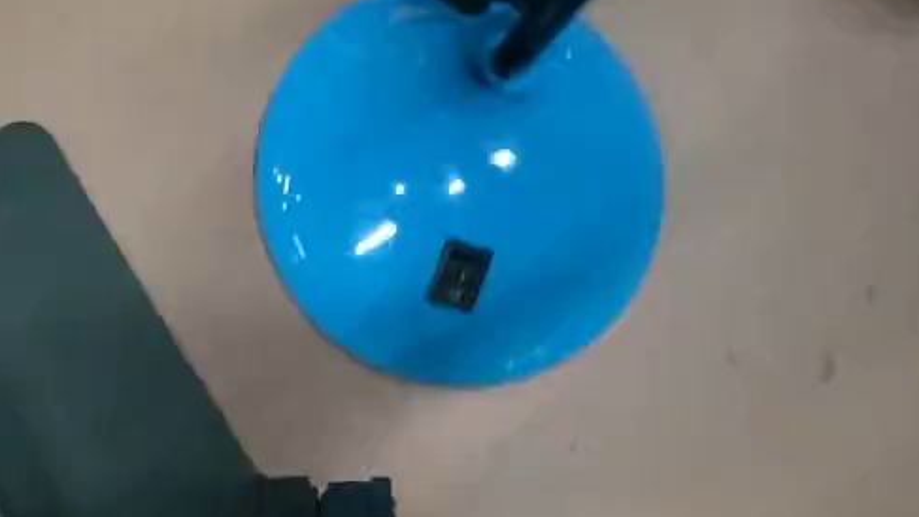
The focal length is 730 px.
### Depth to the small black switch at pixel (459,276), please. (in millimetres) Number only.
215

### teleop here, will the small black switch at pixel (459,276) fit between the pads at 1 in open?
yes

